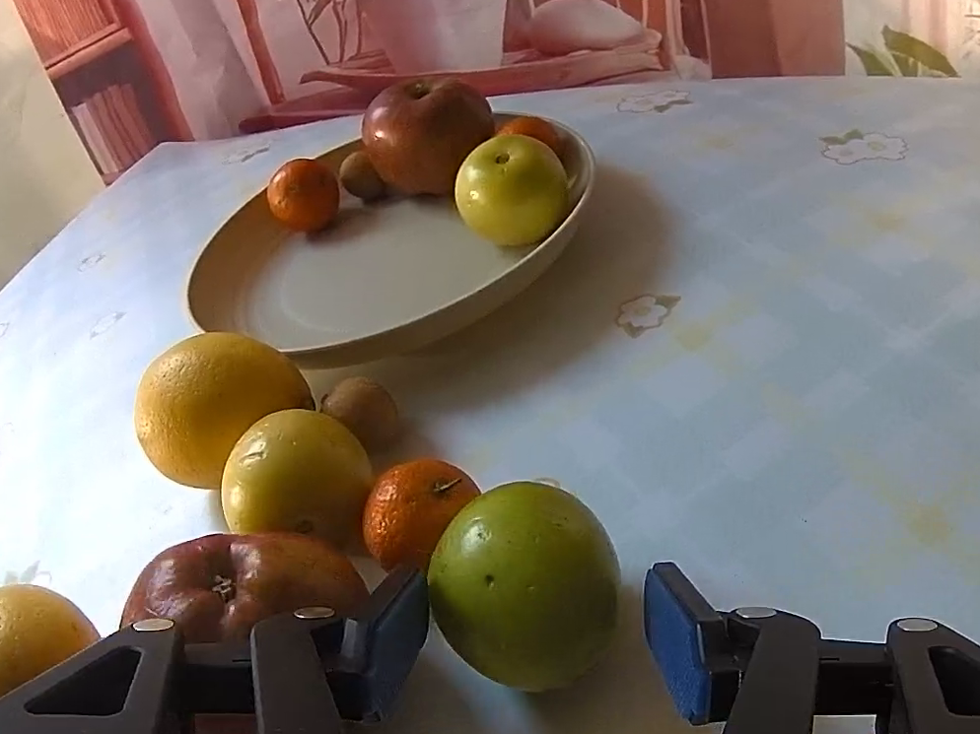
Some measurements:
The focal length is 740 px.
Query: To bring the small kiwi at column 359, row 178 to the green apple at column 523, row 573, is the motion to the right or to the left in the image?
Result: right
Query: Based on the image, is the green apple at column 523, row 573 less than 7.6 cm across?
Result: yes
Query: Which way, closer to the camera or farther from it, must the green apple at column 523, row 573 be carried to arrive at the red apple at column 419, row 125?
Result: farther
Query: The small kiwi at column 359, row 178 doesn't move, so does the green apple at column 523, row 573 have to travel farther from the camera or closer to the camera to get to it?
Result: farther
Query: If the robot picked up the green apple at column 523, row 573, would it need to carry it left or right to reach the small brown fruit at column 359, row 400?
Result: left
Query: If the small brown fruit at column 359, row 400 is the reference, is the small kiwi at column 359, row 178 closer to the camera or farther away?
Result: farther
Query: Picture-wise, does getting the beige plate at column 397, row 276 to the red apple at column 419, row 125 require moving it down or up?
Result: up
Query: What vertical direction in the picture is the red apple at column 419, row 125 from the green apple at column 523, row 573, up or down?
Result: up
